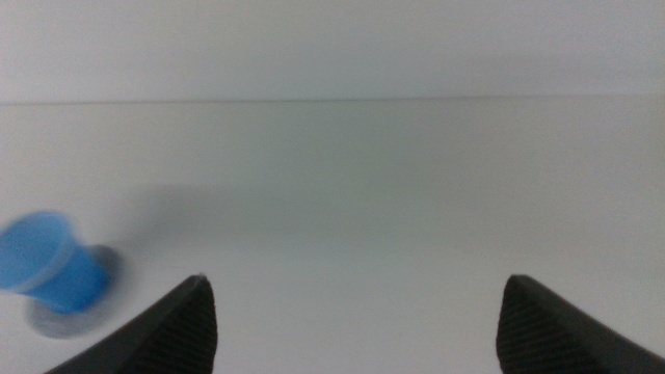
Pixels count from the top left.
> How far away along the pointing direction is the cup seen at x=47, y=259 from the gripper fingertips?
Roughly 8.9 inches.
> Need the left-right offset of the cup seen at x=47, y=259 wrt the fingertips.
9.1 inches to the left.
